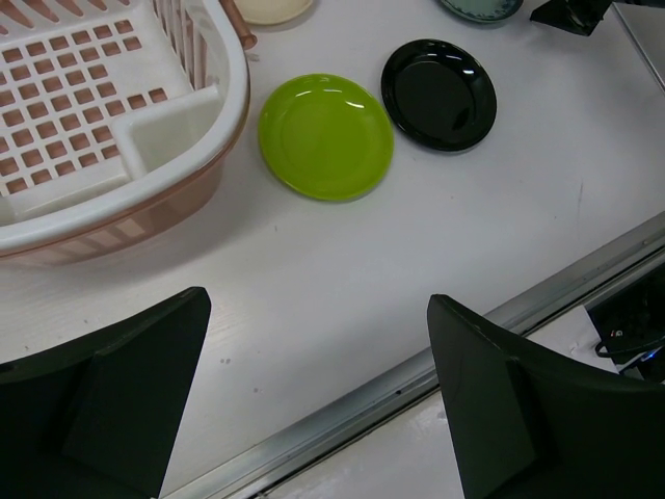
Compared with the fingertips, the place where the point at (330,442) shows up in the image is lower.
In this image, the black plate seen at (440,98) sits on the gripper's right.
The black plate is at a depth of 0.501 meters.
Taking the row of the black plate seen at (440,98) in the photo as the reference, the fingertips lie below it.
